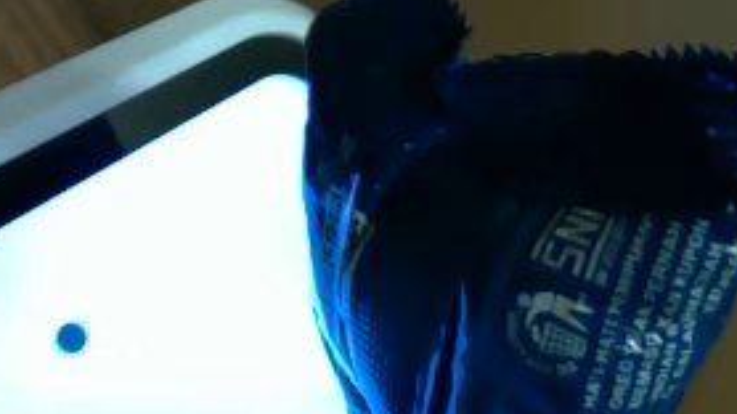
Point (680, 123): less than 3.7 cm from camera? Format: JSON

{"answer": false}

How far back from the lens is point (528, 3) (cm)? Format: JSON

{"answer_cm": 20.1}

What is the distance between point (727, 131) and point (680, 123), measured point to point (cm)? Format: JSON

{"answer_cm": 0.4}

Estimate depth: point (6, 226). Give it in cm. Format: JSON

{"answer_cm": 11.1}

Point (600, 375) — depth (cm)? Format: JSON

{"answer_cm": 7.1}

